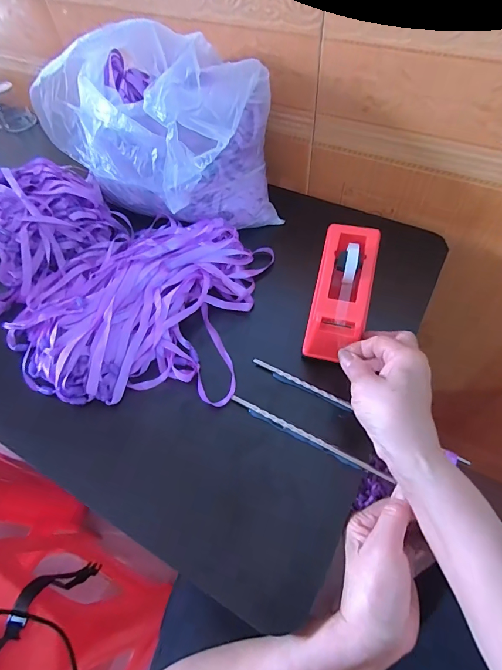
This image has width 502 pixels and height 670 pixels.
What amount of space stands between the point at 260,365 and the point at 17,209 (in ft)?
1.298

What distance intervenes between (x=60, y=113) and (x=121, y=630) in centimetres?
80.9

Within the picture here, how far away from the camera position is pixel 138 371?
0.397 metres

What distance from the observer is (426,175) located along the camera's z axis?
0.486m

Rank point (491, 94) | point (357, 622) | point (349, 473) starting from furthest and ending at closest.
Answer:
1. point (491, 94)
2. point (349, 473)
3. point (357, 622)

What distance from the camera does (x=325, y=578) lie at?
0.296m

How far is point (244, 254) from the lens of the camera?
1.575ft

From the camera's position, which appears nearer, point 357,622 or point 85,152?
point 357,622

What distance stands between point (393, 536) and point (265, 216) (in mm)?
418

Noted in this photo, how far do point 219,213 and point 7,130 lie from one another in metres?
0.597

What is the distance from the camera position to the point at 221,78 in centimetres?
40.5

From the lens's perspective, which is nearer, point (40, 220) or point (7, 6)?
point (40, 220)

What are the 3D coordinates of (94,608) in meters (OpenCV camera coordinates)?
(-0.261, 0.455, 0.609)

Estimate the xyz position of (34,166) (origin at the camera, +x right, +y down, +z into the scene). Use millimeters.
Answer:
(-308, -240, 521)

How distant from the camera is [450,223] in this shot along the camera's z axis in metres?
0.514

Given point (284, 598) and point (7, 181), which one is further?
point (7, 181)

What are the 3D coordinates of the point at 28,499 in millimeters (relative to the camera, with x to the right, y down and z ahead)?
(-691, 511, 1136)

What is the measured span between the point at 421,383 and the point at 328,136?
0.384 metres

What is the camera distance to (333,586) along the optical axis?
293mm

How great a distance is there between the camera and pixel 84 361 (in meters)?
0.384

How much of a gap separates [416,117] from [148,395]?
451mm

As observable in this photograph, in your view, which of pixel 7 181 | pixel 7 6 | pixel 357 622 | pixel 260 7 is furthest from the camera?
pixel 7 6

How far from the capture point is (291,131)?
0.529 m
